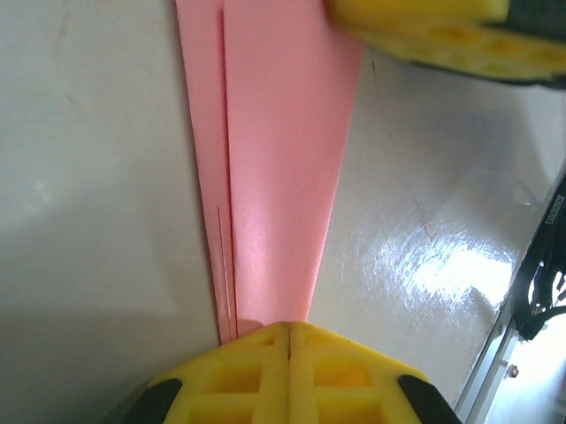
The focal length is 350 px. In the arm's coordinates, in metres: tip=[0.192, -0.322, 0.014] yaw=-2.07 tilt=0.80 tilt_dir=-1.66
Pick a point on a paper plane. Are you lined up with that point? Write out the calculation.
Paper plane: at (279, 158)
Where the gripper would land if lowered straight down: (284, 338)
Error right in the image ≈ -0.002 m
Error up in the image ≈ 0.049 m
Image right, in the arm's axes = (cos(yaw), sin(yaw)) = (cos(-2.07), sin(-2.07)) = (-0.479, -0.878)
Image up, in the arm's axes = (-sin(yaw), cos(yaw)) = (0.878, -0.479)
Move = error right · image right + error up · image up = -0.002 · (-0.479, -0.878) + 0.049 · (0.878, -0.479) = (0.044, -0.022) m
Goal = tip + move = (0.192, -0.322) + (0.044, -0.022) = (0.236, -0.344) m
Length of the move = √(0.044² + (-0.022)²) = 0.049 m
Lined up (within 0.02 m)? 0.049 ≥ 0.02, so no
